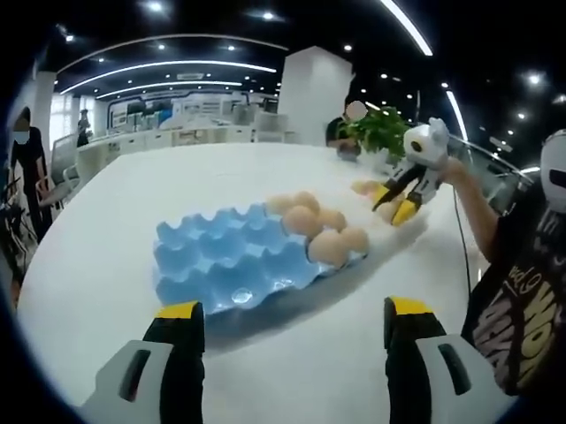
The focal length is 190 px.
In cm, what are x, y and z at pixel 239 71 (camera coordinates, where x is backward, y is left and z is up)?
(-337.4, 121.2, 345.0)

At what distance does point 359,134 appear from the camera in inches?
31.60

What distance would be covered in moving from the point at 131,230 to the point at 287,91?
3994 millimetres

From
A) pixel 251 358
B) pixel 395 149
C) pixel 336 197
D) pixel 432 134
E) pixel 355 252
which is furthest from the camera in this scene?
pixel 395 149

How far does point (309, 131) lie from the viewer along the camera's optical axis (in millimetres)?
3154

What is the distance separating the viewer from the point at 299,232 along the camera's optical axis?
19.8cm

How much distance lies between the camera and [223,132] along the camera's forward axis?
2499 mm

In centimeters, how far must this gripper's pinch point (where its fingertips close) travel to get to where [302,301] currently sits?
5.7

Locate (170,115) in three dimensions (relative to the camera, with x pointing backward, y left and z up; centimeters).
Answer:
(-252.2, 216.7, 181.7)

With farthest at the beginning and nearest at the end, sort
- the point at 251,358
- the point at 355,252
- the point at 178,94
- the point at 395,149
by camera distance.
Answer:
the point at 178,94, the point at 395,149, the point at 355,252, the point at 251,358

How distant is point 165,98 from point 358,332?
17.867ft

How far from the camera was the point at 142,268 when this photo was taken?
0.160 metres

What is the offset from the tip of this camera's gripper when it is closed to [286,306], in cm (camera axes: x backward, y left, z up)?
(-3.7, 0.1, -3.4)

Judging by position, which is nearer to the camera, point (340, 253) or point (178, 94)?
point (340, 253)

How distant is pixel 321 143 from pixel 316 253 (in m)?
3.458

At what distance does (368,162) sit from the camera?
0.881 metres

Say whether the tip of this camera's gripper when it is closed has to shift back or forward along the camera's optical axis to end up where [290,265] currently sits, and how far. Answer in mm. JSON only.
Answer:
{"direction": "forward", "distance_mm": 54}

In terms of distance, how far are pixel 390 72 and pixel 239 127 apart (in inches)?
137.34

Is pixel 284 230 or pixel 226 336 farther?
pixel 284 230

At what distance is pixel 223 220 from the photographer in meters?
0.223

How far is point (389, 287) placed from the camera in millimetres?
193

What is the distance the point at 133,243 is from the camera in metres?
0.189

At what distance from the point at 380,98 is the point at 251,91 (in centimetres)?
297.4

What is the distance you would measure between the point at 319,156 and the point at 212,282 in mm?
866

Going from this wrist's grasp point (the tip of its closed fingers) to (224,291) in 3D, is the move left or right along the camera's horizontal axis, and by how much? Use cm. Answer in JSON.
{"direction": "left", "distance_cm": 5.3}

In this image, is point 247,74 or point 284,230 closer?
point 284,230

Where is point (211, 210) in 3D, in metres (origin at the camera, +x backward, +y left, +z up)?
(-0.297, 0.132, 0.008)
